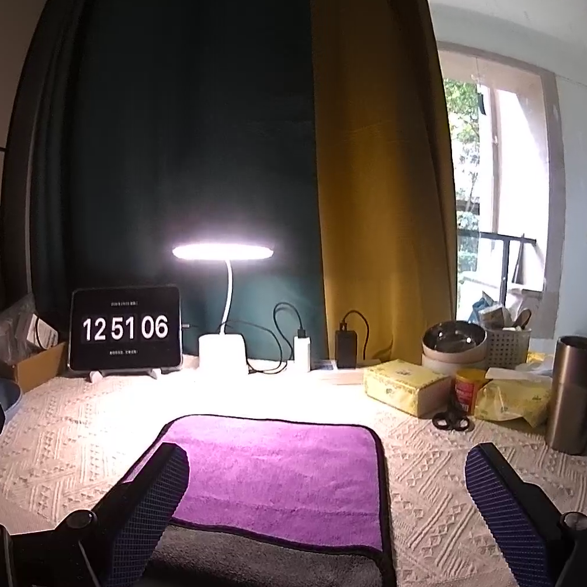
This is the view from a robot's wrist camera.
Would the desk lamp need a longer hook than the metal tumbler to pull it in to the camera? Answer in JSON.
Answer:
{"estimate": "yes"}
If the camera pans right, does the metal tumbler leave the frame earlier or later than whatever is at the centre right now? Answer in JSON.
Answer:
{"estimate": "later"}
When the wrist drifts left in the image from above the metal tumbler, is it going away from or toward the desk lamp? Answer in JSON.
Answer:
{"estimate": "toward"}
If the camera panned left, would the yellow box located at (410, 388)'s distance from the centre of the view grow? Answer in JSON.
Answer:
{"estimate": "yes"}
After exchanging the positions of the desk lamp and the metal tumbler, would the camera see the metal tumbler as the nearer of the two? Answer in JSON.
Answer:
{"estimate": "no"}
